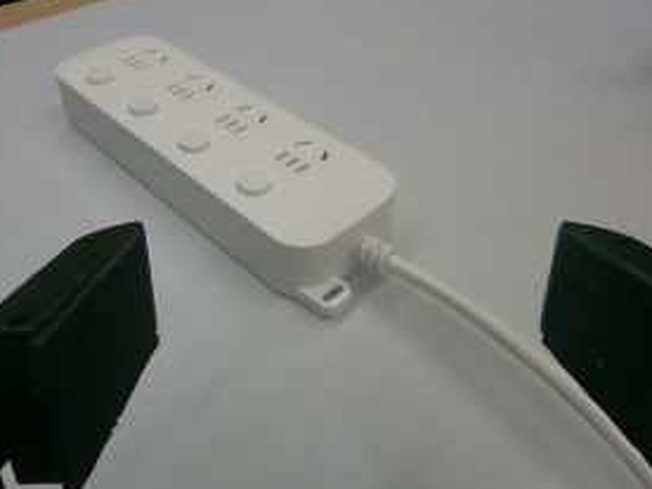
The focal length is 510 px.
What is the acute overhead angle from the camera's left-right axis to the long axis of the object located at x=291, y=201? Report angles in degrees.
43°
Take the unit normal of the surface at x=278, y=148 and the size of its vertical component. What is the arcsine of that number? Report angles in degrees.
90°
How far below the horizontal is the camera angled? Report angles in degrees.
45°
